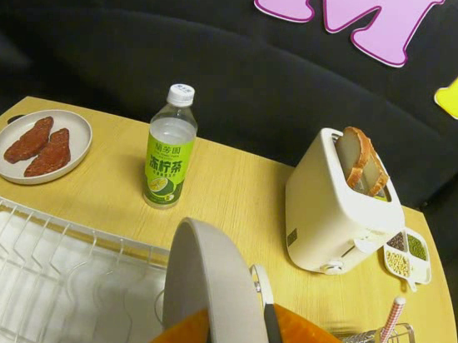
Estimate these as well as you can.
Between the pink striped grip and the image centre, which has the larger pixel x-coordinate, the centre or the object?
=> the object
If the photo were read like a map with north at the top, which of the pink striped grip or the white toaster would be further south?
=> the pink striped grip
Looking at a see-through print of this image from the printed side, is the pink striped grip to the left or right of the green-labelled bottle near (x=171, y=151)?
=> right
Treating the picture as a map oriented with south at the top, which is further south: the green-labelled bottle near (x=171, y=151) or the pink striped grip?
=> the green-labelled bottle
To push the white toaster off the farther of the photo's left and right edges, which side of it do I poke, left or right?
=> right
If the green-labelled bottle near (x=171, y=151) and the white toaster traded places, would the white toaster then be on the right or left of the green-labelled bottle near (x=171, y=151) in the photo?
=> left
